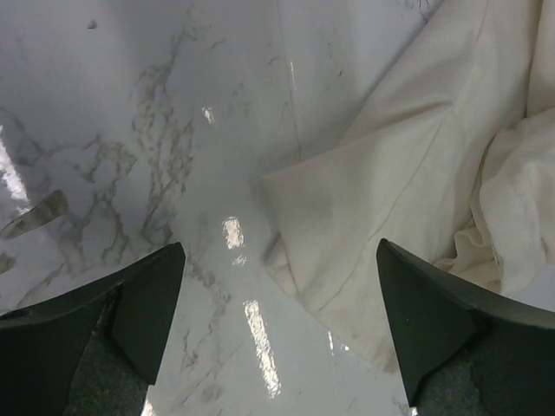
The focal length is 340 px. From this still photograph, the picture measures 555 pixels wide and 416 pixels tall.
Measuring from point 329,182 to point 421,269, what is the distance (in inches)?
3.25

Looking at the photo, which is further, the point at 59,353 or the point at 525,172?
the point at 525,172

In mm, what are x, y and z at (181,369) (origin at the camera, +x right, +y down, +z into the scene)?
(-53, 84, 177)

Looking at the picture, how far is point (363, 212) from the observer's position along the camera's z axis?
20.0 centimetres

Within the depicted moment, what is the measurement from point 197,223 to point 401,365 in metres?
0.101

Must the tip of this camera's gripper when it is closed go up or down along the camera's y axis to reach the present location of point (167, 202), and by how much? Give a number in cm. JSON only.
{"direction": "up", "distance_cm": 2.2}

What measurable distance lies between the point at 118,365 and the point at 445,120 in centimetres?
20.8

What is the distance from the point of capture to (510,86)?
22.4 cm

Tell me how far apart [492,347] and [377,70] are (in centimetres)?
14.4

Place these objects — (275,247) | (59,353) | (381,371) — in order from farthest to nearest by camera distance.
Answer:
(381,371) > (275,247) > (59,353)

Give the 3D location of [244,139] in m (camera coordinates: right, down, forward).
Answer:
(-0.017, -0.031, 0.151)

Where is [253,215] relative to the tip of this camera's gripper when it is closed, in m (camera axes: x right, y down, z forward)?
(-0.012, -0.016, 0.017)

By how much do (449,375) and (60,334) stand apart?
0.298ft

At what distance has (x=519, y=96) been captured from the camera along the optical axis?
0.232m

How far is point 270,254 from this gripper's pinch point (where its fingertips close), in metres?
0.030

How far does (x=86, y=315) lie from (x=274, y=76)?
11.6cm

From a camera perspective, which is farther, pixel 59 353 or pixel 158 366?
pixel 158 366

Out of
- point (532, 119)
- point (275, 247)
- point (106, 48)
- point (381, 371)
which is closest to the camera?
point (106, 48)

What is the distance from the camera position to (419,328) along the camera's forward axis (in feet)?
0.342

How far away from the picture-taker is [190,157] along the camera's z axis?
0.143 m

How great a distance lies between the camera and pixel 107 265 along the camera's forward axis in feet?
0.466

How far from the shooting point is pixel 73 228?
0.430 ft

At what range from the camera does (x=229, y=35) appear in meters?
0.134

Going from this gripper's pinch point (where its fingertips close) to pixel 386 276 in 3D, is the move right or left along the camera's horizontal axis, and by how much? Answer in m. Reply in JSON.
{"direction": "right", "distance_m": 0.044}

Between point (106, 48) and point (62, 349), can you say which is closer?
point (62, 349)

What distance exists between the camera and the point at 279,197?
0.170 m

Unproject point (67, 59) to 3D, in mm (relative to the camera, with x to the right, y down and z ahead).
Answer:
(-73, -51, 113)
